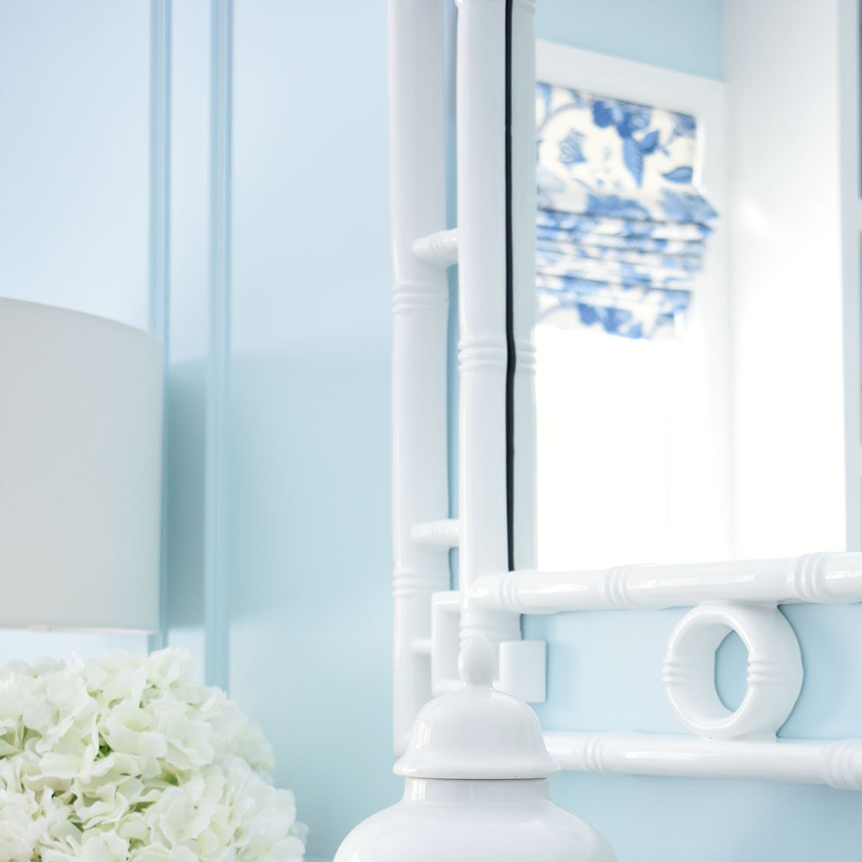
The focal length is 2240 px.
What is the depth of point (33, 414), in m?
1.899
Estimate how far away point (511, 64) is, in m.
1.687
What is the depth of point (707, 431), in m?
1.516
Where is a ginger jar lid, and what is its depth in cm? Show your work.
Pixel: (476, 729)
Edge pixels: (411, 734), (541, 729)
Apparent size = √((541 - 411)² + (734 - 729)²) = 130 px
Real size ≈ 8.5 cm
Distance = focal length × real size / apparent size = 2240 × 8.5 / 130 = 146.5 cm
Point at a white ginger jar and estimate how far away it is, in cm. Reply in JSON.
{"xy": [462, 847], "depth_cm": 140.7}
